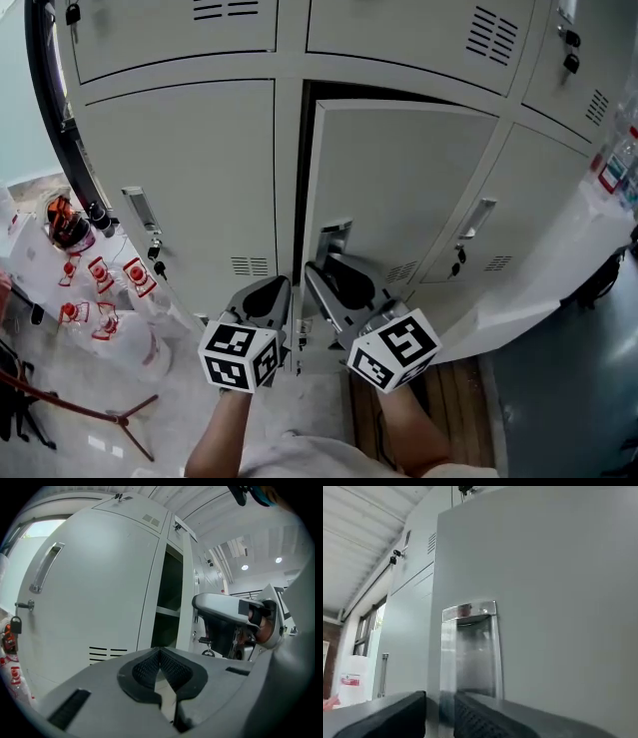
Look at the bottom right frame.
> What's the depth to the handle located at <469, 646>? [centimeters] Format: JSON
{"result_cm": 11.7}
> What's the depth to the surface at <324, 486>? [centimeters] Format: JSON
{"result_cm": 85.0}
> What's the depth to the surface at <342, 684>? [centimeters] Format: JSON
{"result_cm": 91.7}
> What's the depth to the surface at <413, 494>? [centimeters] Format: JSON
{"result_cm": 135.7}
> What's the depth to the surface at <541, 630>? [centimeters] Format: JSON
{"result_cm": 11.6}
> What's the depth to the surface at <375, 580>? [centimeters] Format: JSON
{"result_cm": 221.9}
